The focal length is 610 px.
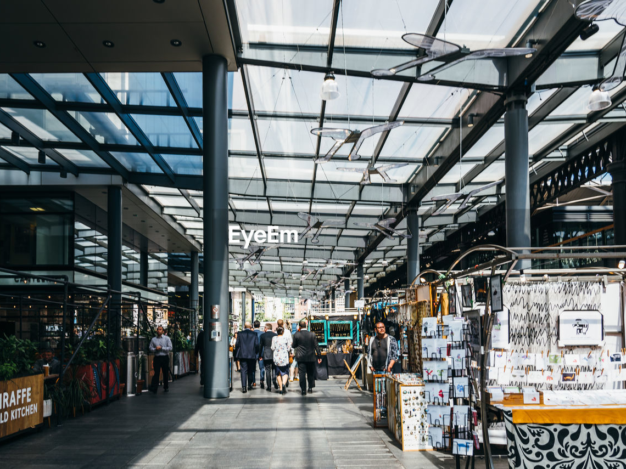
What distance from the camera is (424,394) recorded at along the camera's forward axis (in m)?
7.57

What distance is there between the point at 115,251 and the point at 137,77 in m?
7.86

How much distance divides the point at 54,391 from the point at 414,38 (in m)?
7.87

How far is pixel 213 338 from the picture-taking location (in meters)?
12.8

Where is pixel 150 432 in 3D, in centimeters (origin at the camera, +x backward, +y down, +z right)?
(-894, 290, -238)

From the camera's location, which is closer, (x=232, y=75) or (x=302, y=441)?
(x=302, y=441)

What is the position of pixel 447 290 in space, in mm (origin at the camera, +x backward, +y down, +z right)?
(-7223, 671, 1600)

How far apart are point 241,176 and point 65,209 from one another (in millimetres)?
6141

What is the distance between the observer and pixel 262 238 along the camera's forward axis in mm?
20450

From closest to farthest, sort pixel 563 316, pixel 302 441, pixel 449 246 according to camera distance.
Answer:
pixel 563 316
pixel 302 441
pixel 449 246

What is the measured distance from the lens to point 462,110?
52.0 ft

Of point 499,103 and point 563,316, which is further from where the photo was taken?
point 499,103

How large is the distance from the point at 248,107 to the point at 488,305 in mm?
10556

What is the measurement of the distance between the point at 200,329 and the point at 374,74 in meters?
13.7

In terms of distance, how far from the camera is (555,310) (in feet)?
21.7

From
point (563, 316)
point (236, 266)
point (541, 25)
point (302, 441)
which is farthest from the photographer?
point (236, 266)

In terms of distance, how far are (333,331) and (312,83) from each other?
9603mm

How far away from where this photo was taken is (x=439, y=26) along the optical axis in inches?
455

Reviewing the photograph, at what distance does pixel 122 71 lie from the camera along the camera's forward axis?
43.5 feet

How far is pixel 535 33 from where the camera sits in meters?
11.6

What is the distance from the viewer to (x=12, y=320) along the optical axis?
789 inches

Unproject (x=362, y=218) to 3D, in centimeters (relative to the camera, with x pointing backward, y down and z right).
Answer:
(-2739, -74, 224)

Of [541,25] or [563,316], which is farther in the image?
[541,25]
